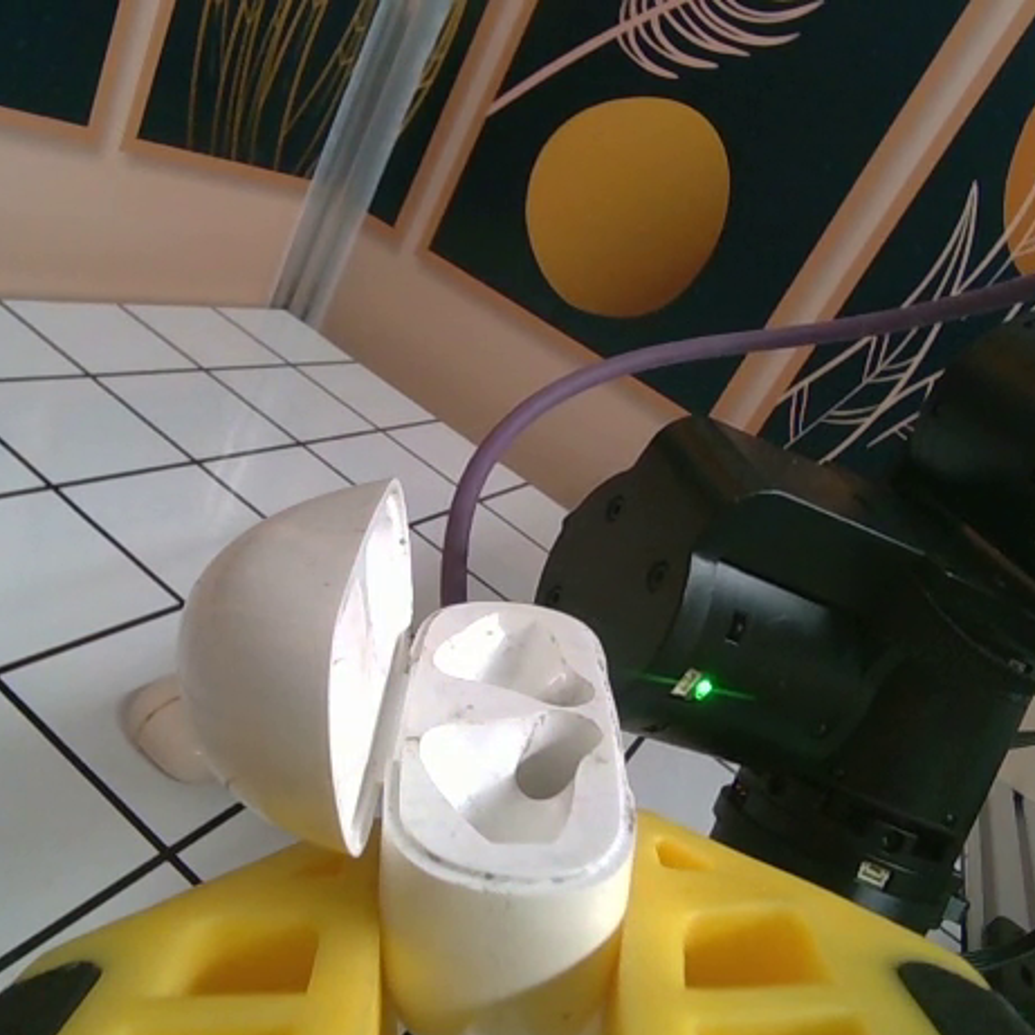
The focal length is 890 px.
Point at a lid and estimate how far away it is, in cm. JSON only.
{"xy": [299, 616], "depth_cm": 7.2}
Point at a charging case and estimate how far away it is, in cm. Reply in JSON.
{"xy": [468, 728], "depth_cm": 7.6}
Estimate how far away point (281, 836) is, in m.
0.332
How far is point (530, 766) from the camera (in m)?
0.078
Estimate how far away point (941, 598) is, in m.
0.183
